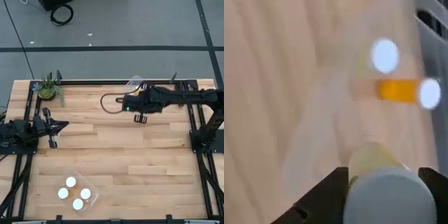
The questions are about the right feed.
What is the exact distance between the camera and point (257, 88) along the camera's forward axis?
263 millimetres

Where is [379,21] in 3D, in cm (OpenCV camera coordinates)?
(4.5, -9.3, 31.6)

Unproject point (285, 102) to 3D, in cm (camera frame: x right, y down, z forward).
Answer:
(-4.4, -0.8, 27.5)

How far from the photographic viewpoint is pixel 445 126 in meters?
0.37

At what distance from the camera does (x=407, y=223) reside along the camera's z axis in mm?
78

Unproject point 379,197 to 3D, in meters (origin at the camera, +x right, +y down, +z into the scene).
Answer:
(0.011, 0.022, 0.077)

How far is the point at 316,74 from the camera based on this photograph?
0.29 meters

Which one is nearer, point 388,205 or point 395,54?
point 388,205

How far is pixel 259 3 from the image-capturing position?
257 millimetres

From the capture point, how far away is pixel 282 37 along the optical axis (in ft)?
0.88

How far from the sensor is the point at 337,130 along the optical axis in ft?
1.00

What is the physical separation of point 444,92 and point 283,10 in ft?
0.70

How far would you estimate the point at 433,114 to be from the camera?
0.37 m

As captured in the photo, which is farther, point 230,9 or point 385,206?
point 230,9

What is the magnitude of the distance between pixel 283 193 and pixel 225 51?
132mm

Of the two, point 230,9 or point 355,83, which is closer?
point 230,9

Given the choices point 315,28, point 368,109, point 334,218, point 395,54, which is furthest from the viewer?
point 368,109

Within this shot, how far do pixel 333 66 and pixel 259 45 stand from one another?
0.07 meters

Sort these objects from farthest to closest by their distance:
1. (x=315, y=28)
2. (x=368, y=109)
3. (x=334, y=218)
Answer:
(x=368, y=109), (x=315, y=28), (x=334, y=218)

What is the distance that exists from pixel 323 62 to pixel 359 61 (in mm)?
40

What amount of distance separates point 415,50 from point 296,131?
0.17 meters

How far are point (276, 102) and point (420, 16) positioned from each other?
191 millimetres

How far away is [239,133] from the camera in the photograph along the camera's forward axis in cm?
25.8
